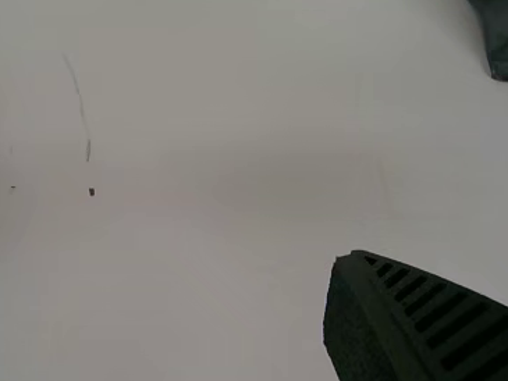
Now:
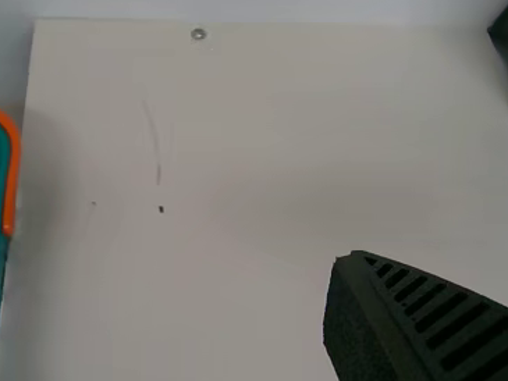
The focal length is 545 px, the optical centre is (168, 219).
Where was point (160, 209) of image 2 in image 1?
[90, 192]
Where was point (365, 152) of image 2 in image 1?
[324, 119]
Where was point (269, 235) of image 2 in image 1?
[216, 218]
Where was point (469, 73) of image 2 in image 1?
[438, 27]
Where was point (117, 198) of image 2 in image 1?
[39, 179]
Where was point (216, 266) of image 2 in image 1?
[155, 256]
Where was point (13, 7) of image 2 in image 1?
out of view
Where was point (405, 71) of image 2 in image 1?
[368, 26]
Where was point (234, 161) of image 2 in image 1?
[175, 133]
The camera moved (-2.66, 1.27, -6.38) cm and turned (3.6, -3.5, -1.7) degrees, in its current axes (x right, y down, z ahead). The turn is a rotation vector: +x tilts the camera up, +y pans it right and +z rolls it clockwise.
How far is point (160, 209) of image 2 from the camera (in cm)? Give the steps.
Match in image 1: (90, 192)
Lens distortion: small
Corrected for the turn = (90, 192) rotated by (-3.6, 3.5, 1.7) degrees = (124, 225)
Parallax in x = 124 − 160 = -36 px
Pixels from centre = 124 − 168 = -44 px
Depth = (focal length × move right − pixels from centre × move ahead) ÷ parallax = (545 × (-2.66) − (-44) × (-6.38)) ÷ (-36) = (-1449.7 − 280.72) ÷ (-36) = -1730.42 ÷ (-36) = 48.1 cm
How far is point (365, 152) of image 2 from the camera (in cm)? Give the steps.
Match in image 1: (324, 119)
Lens distortion: small
Corrected for the turn = (324, 119) rotated by (-3.6, 3.5, 1.7) degrees = (362, 158)
Parallax in y = 158 − 152 = 6 px, too small to triangulate
Estimated depth ≈ 50.8 cm
